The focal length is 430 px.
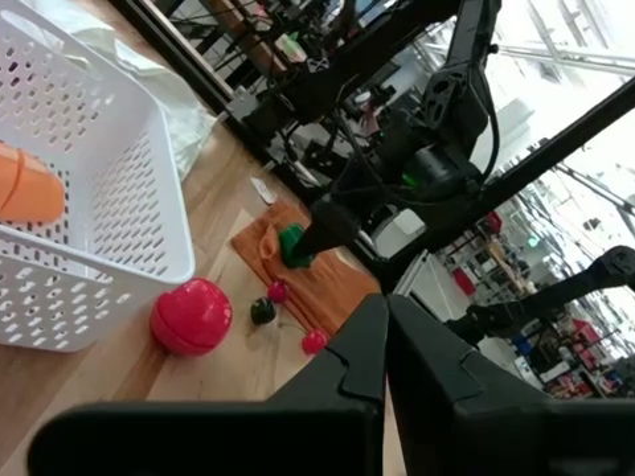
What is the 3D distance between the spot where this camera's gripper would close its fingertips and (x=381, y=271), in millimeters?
746

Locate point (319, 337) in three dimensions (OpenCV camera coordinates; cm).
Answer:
(0.3, 10.8, 46.6)

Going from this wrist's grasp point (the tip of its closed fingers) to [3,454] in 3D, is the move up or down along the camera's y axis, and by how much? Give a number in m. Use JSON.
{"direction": "down", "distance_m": 0.075}

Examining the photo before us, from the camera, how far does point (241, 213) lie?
1.820 feet

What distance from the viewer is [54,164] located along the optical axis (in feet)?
1.106

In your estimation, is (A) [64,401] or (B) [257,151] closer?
(A) [64,401]

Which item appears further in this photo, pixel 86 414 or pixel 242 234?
pixel 242 234

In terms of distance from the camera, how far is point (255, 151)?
74.0cm

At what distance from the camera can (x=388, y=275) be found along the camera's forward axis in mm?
843

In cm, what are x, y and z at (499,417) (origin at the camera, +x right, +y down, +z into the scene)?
(1.9, 1.9, 4.3)

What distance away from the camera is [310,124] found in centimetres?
74.0

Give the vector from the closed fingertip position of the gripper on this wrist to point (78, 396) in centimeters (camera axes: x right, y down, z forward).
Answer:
(-14.8, 6.5, 13.2)

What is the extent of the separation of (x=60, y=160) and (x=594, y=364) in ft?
14.880

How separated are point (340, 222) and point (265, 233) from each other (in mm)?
104

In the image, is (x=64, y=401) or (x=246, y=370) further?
(x=246, y=370)

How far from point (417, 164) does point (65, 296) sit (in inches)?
14.95

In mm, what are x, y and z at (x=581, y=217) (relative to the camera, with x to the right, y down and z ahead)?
(2534, -198, 3893)

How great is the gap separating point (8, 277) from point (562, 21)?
4.440 meters

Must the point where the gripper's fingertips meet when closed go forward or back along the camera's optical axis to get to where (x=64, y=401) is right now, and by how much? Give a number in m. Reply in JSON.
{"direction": "forward", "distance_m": 0.125}

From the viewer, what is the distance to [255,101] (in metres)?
0.765

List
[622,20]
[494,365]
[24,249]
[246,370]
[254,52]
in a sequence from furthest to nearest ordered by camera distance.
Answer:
1. [622,20]
2. [254,52]
3. [246,370]
4. [24,249]
5. [494,365]

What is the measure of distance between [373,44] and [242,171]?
0.278 metres

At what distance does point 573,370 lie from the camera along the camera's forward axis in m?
3.801

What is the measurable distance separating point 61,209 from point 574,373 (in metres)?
4.532

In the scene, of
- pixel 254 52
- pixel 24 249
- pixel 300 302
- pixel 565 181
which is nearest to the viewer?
pixel 24 249

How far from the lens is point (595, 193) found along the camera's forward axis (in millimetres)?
3857

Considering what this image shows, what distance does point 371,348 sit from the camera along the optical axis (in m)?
0.074
